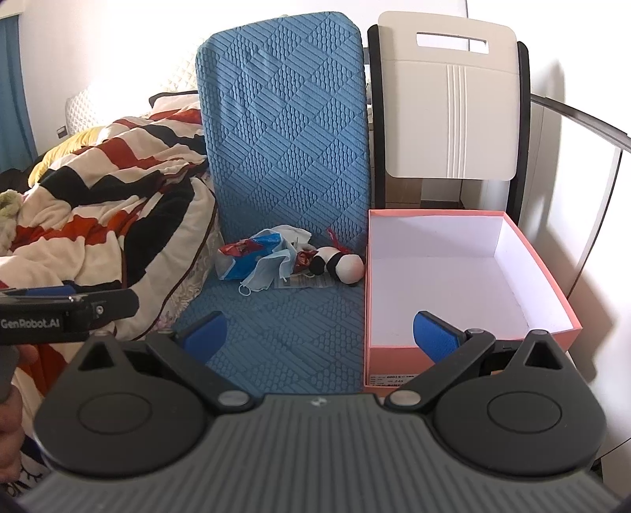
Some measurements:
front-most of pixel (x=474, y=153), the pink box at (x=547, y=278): the pink box at (x=547, y=278)
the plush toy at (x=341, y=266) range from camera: 543 millimetres
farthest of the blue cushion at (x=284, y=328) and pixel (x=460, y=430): the blue cushion at (x=284, y=328)
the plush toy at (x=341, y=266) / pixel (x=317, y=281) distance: 65 millimetres
